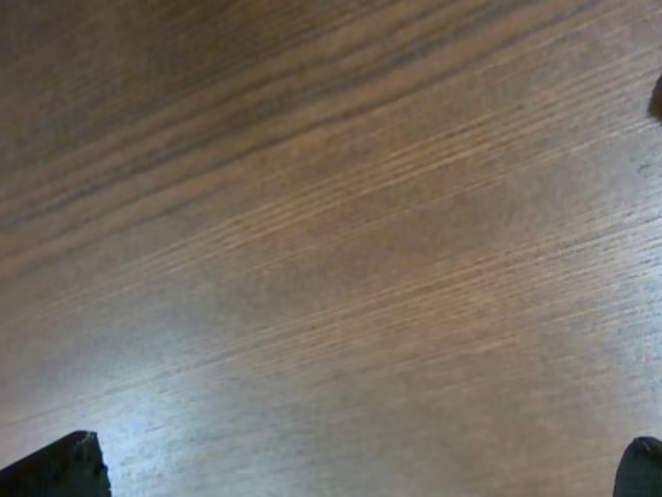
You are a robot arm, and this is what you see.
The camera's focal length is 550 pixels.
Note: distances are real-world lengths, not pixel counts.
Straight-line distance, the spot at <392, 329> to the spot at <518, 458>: 0.08 metres.
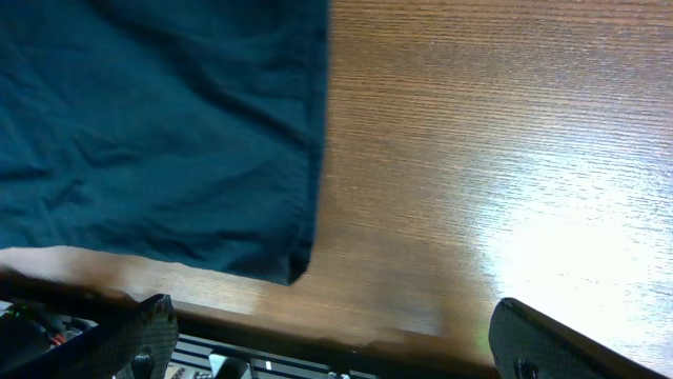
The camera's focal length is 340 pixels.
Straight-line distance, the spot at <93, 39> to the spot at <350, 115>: 0.20 metres.
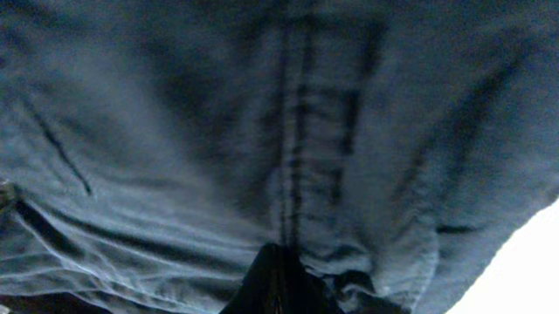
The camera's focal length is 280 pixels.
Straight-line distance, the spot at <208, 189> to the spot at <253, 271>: 0.04 metres.
